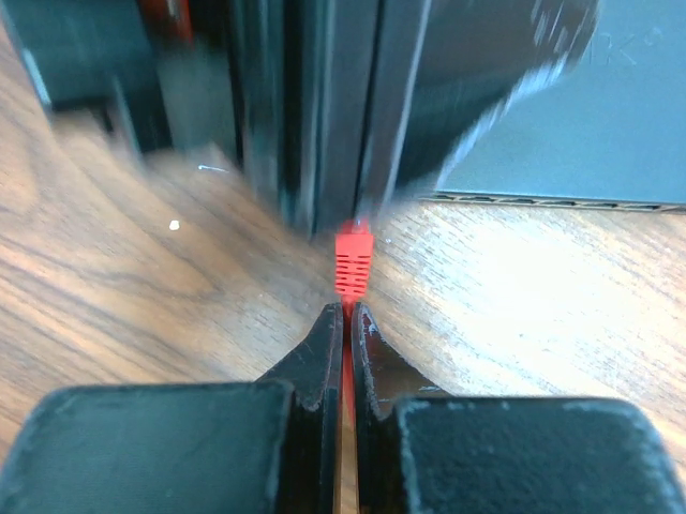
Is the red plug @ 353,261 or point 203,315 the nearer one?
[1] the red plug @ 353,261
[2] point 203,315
1
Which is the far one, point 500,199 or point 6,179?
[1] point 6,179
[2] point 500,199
1
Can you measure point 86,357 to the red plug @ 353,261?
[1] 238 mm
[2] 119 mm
2
